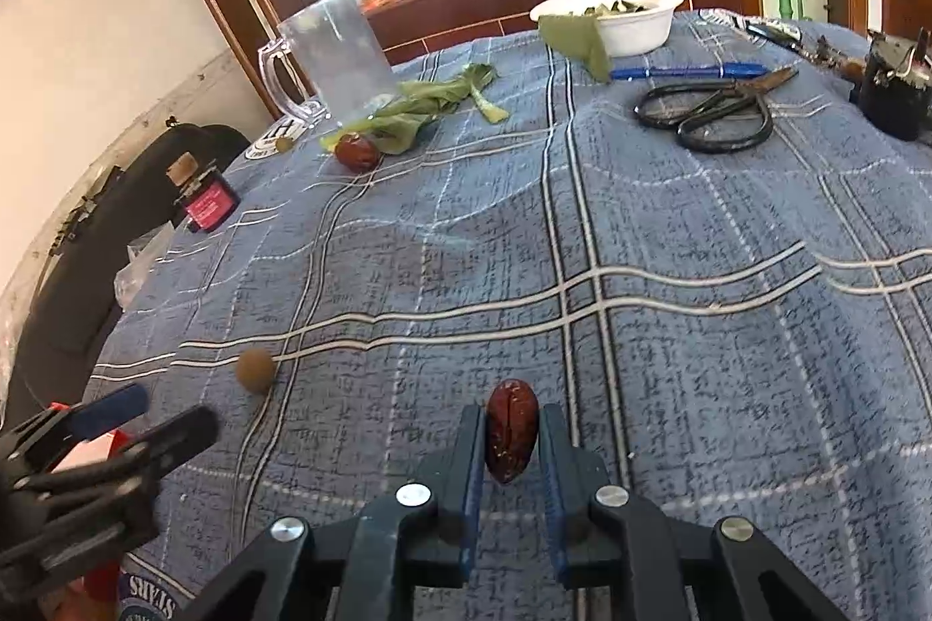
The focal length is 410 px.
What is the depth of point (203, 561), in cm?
12.8
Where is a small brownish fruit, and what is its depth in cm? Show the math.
Pixel: (511, 407)
Endpoints: (511, 481), (512, 379)
Apparent span = √((512 - 511)² + (481 - 379)²) = 102 px
Actual span ≈ 3.0 cm
Distance from the camera = focal length × actual span / apparent span = 410 × 3.0 / 102 = 12.1 cm
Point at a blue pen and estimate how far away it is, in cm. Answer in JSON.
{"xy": [729, 70], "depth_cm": 24.5}
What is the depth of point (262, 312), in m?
0.222
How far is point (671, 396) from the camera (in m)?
0.123
